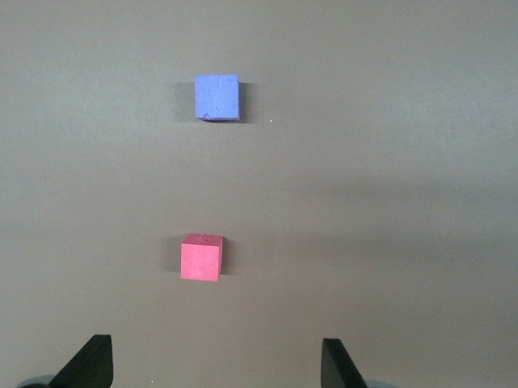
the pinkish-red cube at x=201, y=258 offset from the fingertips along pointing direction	396 mm
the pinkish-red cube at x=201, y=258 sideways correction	51 mm left
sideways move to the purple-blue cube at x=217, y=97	23 mm left
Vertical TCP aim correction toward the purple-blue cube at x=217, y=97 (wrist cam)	Up
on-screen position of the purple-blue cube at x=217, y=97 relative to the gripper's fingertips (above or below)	Above
